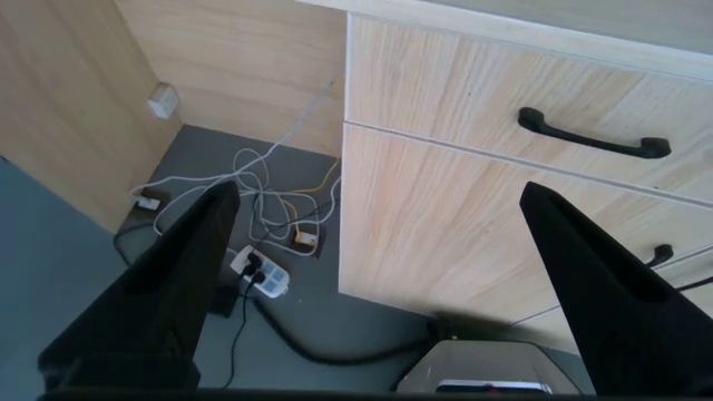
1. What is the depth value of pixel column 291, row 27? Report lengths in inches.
31.5in
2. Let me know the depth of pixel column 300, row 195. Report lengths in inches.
44.2in
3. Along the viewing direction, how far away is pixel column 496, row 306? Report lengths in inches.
31.4in
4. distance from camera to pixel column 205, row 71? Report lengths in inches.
38.8in
